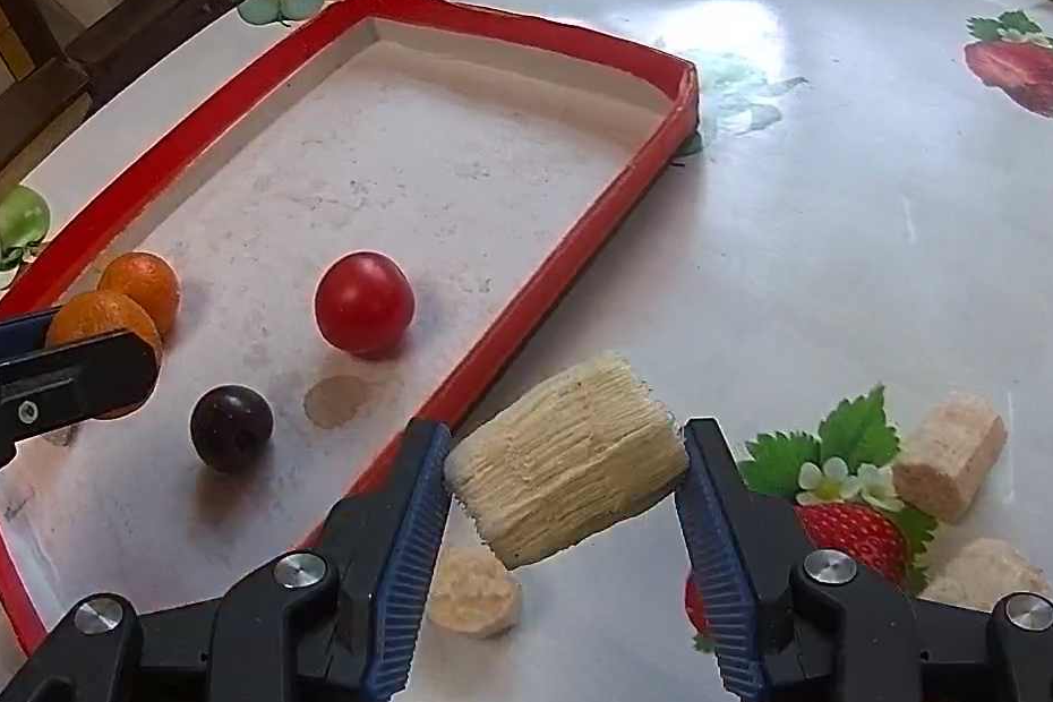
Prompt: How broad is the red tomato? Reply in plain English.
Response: That'd be about 3.3 cm.

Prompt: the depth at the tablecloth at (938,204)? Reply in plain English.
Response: Looks like 22.5 cm.

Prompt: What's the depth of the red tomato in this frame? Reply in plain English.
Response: Roughly 20.7 cm.

